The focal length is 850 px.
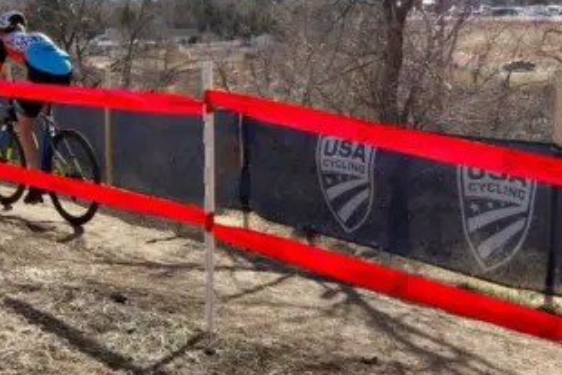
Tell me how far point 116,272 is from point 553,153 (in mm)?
3830

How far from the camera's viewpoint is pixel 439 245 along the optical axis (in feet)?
25.1

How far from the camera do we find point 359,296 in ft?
22.2

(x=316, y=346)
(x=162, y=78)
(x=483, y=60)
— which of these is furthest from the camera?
(x=162, y=78)

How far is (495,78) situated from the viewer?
14.1 m

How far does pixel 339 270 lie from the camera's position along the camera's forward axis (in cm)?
455

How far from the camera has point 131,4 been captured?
35.1 m

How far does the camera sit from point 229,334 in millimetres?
5206

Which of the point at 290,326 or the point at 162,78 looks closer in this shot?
the point at 290,326

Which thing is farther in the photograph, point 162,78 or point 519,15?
point 162,78

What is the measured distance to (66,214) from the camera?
8.25 metres

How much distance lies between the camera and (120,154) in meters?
10.9

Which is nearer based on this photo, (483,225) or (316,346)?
(316,346)

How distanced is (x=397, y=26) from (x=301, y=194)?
4.86 meters

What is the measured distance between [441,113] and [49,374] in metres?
9.75

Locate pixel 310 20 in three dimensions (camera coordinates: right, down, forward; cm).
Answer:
(51, -278, 1410)

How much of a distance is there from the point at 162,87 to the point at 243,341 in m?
23.4

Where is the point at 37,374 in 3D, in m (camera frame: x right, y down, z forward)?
(-1.21, 0.93, 4.28)

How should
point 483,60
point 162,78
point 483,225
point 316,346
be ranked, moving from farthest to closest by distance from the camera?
point 162,78
point 483,60
point 483,225
point 316,346

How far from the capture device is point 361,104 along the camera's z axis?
13410mm

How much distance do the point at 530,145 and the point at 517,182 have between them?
2.52 feet

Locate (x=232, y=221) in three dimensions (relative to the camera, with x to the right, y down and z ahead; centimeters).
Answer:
(-61, 44, 1093)

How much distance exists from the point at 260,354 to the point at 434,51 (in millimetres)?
8755
